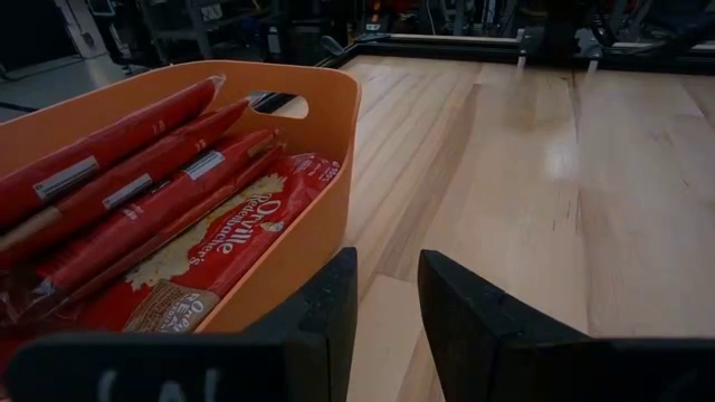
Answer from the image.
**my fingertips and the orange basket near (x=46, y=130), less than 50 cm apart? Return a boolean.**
true

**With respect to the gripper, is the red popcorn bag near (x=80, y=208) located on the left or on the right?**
left

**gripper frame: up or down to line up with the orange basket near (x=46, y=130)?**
up

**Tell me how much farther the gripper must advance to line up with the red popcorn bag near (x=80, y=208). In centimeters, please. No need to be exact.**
roughly 6 cm

